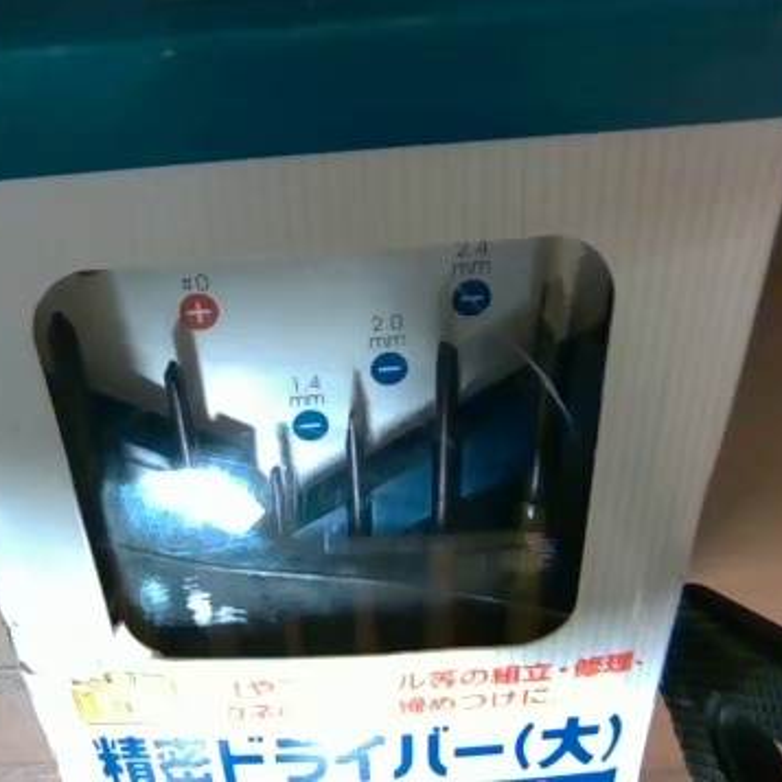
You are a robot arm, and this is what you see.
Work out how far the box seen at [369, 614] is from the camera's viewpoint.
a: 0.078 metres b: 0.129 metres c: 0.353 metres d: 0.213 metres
a
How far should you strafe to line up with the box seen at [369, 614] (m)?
0.007 metres right
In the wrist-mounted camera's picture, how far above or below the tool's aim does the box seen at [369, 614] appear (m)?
0.016 metres up
